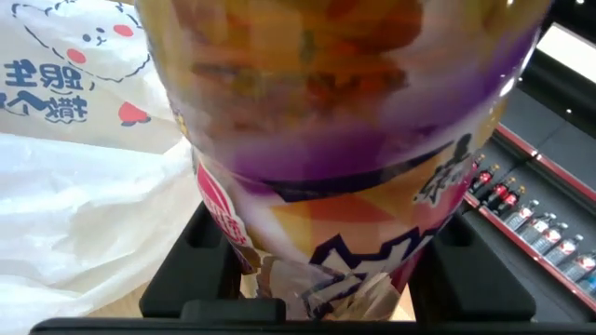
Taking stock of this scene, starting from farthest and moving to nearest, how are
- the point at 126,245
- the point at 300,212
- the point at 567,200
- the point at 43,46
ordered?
1. the point at 567,200
2. the point at 43,46
3. the point at 126,245
4. the point at 300,212

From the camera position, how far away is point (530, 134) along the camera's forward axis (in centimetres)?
245.2

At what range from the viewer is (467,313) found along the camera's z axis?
0.063 metres

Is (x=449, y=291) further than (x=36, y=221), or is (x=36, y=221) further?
(x=36, y=221)

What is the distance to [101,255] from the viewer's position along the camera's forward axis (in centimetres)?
13.3

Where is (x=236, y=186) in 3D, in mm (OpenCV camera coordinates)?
(-12, 4, 61)

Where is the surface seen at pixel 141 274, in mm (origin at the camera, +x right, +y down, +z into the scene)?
(-86, 59, 167)

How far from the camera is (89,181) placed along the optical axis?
0.380 ft

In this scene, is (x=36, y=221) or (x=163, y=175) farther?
(x=163, y=175)

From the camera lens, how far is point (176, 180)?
0.148 m

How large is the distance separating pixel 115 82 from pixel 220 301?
0.289 meters

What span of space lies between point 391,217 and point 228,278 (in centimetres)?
4.5

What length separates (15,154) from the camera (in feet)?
0.345

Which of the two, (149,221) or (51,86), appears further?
(51,86)

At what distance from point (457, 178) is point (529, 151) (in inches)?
115.74

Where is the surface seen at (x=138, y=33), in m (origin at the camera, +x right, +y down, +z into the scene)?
(-0.134, -0.113, 0.256)

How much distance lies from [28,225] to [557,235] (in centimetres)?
271.9

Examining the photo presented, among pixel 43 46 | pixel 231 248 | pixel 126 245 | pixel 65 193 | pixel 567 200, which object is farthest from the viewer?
pixel 567 200

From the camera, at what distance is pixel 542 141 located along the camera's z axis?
2.377 meters

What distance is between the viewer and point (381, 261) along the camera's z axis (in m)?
0.069

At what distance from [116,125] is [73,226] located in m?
0.239

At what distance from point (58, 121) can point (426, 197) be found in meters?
0.355

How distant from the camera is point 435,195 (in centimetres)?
6.3
